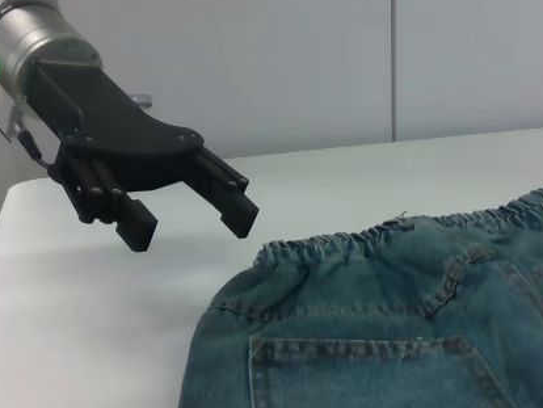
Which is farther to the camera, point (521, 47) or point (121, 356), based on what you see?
point (521, 47)

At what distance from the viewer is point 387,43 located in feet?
2.584

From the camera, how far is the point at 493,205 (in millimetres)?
626

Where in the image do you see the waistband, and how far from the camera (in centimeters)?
[416,224], 52.2 centimeters

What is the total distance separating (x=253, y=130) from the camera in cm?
80.0

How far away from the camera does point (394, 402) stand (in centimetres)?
38.3

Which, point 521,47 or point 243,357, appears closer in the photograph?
point 243,357

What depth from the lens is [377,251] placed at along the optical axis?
51.6 cm

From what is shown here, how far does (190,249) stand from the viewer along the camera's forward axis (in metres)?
0.590

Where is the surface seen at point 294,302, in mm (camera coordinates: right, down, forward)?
(14, 59, 477)

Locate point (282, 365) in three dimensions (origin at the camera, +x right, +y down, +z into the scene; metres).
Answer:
(0.006, 0.084, 0.414)

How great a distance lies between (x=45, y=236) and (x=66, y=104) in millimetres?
217

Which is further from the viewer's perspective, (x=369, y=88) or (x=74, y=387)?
(x=369, y=88)

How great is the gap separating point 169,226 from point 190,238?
0.114 ft

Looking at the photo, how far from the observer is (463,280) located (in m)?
0.469

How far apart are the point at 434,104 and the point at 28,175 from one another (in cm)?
42.8

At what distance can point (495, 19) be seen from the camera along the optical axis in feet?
2.617

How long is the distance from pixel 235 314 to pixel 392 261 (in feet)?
0.360
